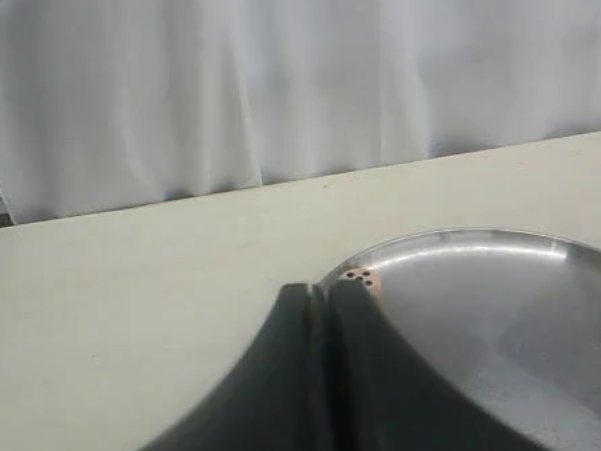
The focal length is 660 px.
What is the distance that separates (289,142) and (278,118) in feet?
0.098

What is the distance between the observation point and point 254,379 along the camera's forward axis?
0.275 feet

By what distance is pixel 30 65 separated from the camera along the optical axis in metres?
0.605

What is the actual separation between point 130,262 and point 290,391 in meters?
0.527

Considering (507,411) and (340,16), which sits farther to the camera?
(340,16)

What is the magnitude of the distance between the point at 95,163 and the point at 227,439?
630mm

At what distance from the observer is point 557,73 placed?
0.699m

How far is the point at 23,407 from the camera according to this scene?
0.436 m

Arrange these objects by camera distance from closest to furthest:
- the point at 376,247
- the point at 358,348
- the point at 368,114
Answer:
the point at 358,348, the point at 376,247, the point at 368,114

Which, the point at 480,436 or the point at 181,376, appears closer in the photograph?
the point at 480,436

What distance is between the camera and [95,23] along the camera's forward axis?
594mm

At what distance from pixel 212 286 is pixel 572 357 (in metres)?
0.271

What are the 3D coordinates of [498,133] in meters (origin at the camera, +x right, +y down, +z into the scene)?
(0.221, -0.103, 0.728)

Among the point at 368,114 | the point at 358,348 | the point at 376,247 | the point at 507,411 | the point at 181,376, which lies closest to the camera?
the point at 358,348

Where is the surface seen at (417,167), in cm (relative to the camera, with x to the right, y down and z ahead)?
(12.6, -6.3, 70.1)

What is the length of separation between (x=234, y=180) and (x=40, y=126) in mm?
192

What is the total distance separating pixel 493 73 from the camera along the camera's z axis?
690mm

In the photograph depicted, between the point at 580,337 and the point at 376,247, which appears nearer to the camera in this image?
the point at 580,337

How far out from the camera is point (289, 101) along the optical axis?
0.667 meters

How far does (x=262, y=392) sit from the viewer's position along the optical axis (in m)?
0.080

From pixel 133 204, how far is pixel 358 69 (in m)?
0.271

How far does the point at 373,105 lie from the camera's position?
682mm

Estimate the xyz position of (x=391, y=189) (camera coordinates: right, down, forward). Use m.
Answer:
(0.091, -0.036, 0.659)
